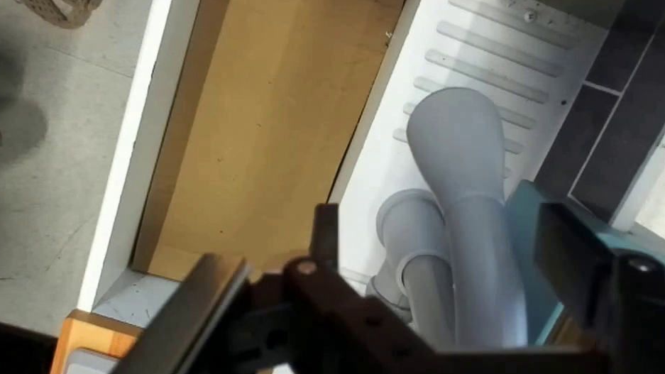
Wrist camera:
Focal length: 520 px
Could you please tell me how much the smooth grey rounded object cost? I'm sorry, but its price can't be determined from the photo.
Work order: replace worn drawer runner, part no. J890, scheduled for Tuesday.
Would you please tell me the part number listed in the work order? The part number listed is J890.
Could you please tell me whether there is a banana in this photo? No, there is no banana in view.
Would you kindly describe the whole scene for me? The view looks down past dark gripper parts at an open, drawer-like compartment with white edges and a brown base. Beside it are smooth grey rounded objects in front of a white ribbed surface, with dark tiles and a bit of teal at the right. A pale floor shows on the left.
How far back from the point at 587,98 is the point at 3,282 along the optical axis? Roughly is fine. 78 cm.
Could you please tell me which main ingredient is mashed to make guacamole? Avocado.
